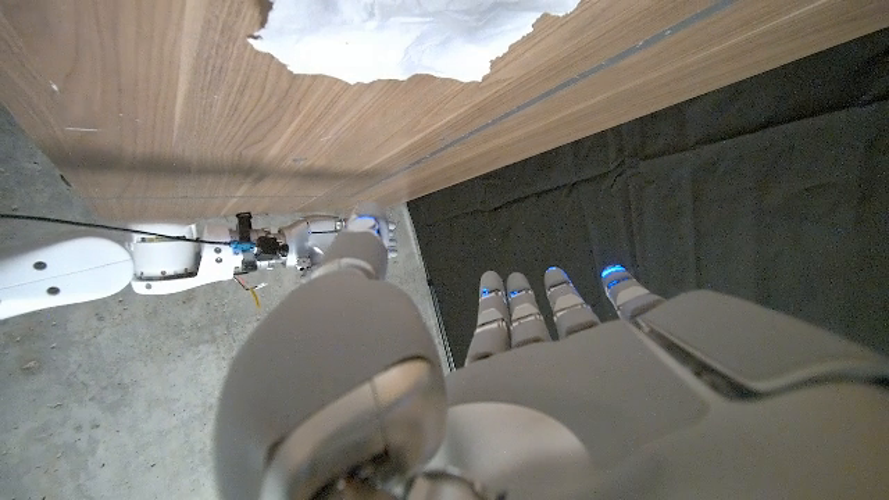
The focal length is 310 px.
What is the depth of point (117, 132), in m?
0.323
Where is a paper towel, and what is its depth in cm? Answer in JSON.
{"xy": [359, 40], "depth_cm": 23.8}
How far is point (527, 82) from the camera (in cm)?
35.7
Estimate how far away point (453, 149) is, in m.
0.559
